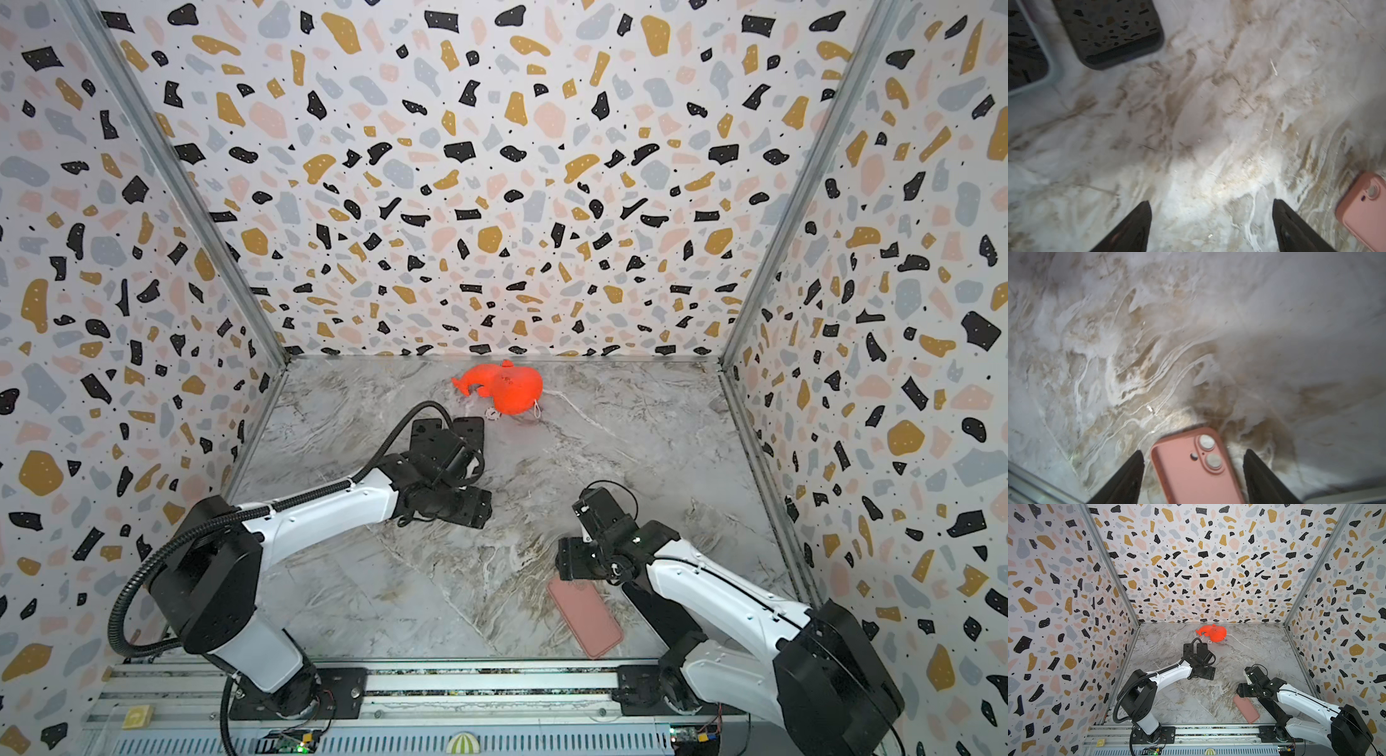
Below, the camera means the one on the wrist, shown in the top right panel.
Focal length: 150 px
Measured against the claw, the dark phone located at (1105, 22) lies left.
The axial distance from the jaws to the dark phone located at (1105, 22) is 3.4 inches.
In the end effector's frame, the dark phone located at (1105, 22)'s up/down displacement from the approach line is 4.0 inches up.
